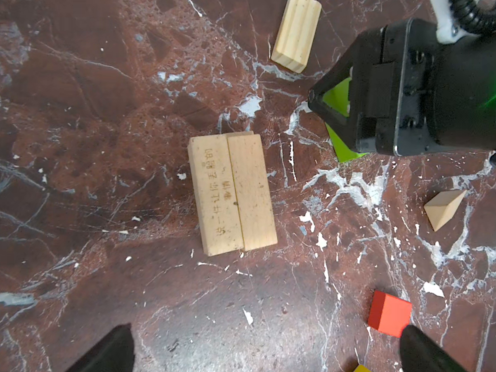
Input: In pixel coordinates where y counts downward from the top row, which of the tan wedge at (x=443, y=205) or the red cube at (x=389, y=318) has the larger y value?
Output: the red cube
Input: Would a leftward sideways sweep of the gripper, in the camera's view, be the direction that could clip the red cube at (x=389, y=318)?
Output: no
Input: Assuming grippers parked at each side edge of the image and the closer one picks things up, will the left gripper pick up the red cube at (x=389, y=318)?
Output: no
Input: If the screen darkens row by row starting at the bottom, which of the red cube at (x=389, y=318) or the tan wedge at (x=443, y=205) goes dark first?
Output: the red cube
